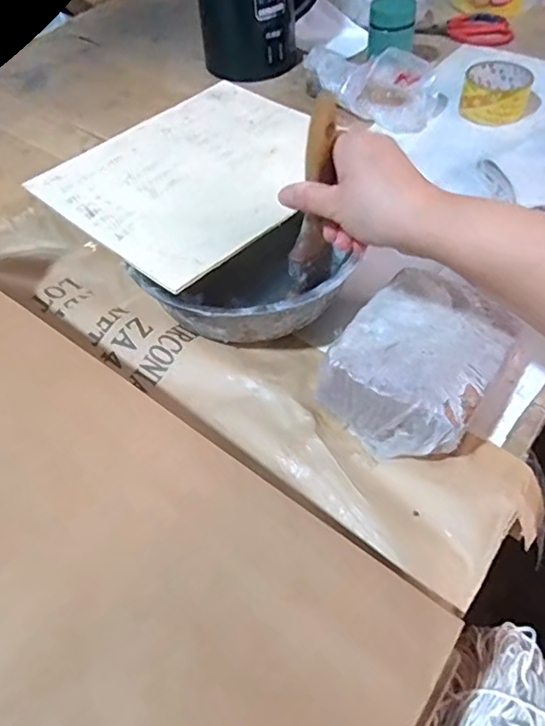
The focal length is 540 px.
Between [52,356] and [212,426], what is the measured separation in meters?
0.14

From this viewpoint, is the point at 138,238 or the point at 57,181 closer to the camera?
the point at 138,238

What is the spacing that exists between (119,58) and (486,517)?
926 mm

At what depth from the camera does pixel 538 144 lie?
0.65m

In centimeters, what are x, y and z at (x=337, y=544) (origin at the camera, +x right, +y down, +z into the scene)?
(4.1, 11.6, 34.5)

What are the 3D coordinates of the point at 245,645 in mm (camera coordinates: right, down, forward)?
(-16, 164, 315)

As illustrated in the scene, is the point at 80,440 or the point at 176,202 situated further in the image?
the point at 176,202

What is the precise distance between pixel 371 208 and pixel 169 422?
0.20m

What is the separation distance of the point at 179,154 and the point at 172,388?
10.02 inches

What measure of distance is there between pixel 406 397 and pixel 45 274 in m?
0.40

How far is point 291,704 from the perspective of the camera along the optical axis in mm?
303

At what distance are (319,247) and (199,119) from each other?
289 mm

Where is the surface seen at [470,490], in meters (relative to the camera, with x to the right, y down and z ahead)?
(0.144, 0.093, 0.396)

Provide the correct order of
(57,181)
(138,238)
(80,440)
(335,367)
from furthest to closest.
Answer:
1. (57,181)
2. (138,238)
3. (335,367)
4. (80,440)

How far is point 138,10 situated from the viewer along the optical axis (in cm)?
104.1

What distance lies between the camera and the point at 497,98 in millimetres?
706

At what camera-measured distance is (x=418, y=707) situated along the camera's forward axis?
0.31 meters

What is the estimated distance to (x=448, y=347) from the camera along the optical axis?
0.41 meters

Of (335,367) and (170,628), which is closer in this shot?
(170,628)

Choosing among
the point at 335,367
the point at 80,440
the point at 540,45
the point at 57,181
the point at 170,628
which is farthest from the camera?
the point at 540,45

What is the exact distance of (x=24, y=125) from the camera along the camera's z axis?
0.78m

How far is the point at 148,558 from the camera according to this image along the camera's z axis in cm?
33.3

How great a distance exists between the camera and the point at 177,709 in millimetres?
293
